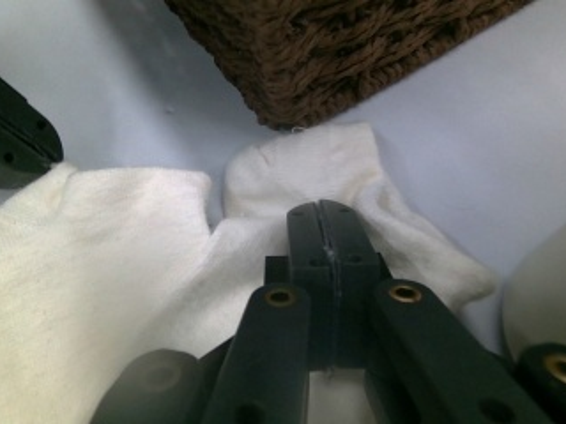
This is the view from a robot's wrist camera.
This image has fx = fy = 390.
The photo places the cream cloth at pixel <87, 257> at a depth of 9 cm.
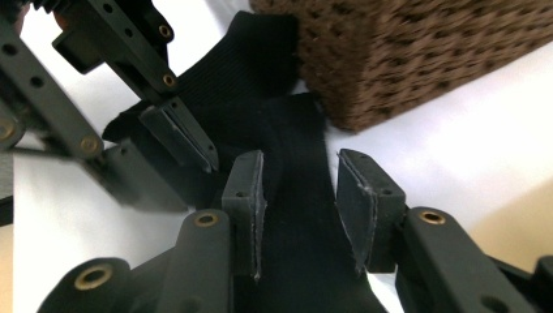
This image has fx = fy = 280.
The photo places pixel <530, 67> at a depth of 19 cm.
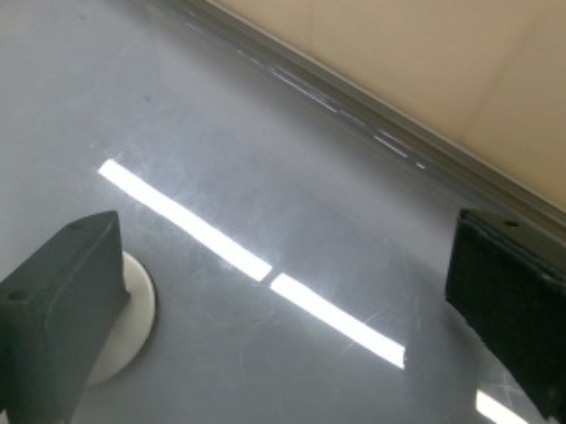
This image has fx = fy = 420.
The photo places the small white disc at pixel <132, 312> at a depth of 10 cm.
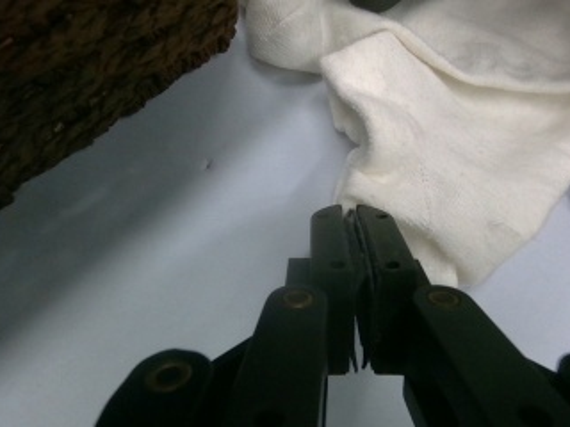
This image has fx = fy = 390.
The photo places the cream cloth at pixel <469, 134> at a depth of 10 cm.
